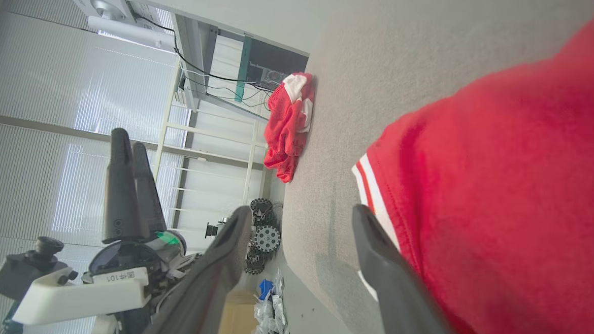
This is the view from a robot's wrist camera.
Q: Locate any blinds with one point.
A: 51,89
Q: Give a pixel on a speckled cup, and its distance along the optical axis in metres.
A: I can't spot any speckled cup.
